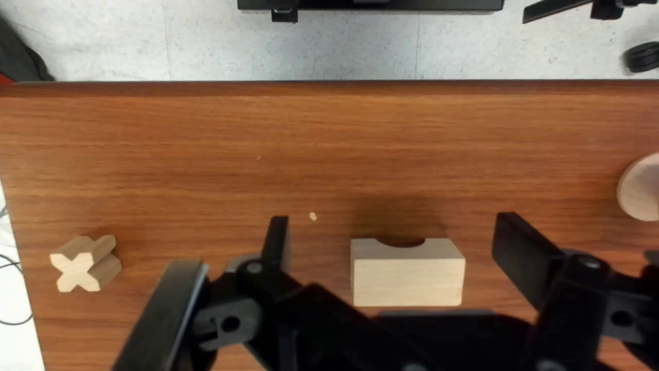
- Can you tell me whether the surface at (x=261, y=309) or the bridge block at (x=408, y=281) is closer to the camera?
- the surface at (x=261, y=309)
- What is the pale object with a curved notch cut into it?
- It is a light wooden block with a curved cutout in one side.
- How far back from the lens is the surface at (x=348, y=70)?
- 91.2 cm
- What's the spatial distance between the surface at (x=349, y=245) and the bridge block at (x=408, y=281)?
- 4.4 cm
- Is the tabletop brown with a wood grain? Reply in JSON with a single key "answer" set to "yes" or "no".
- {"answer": "yes"}
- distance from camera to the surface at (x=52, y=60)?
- 90.5 cm
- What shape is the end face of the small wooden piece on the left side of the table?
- An X or cross shape
